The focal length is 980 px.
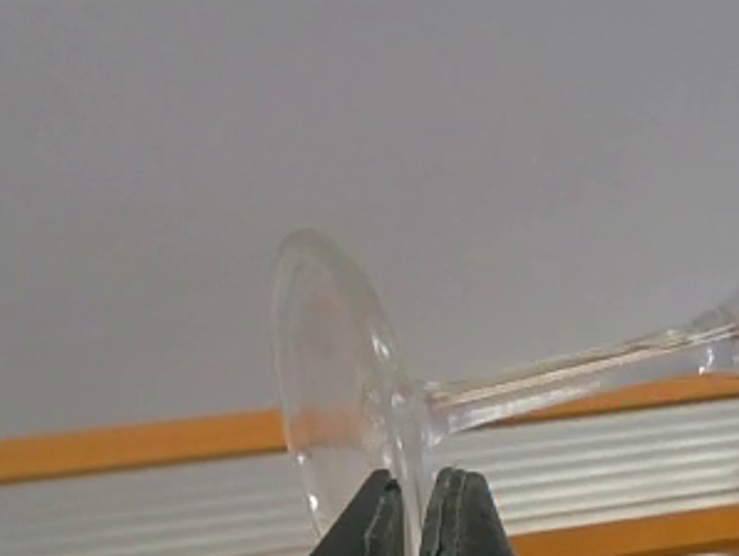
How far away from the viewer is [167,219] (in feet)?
1.823

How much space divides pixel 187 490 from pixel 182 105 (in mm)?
197

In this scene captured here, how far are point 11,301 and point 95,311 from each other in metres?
0.045

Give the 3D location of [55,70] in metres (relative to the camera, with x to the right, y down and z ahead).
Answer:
(-0.147, -0.096, 0.486)

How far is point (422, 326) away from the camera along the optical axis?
659mm

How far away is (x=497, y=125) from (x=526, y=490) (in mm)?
232

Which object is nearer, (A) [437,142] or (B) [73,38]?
(B) [73,38]

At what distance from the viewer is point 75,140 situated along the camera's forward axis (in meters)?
0.511

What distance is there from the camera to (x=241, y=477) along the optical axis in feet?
1.452

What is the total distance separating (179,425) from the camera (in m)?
0.452

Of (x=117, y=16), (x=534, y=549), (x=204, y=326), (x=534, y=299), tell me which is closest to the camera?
(x=534, y=549)

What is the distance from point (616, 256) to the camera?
26.36 inches

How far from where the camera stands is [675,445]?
447 millimetres

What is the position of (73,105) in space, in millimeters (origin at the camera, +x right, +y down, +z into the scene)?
(-143, -83, 499)

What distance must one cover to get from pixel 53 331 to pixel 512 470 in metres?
0.290

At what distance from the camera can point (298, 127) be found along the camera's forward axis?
54.0cm

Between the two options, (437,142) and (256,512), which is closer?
(256,512)

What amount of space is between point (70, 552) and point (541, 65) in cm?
35.4

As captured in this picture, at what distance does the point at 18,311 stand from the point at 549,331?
1.155ft

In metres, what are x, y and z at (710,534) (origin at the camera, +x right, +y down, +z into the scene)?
(0.146, 0.109, 0.396)

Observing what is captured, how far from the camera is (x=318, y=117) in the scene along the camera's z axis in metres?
0.540

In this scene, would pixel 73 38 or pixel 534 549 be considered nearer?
pixel 534 549

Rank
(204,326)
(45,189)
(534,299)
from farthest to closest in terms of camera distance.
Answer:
(534,299) > (204,326) > (45,189)
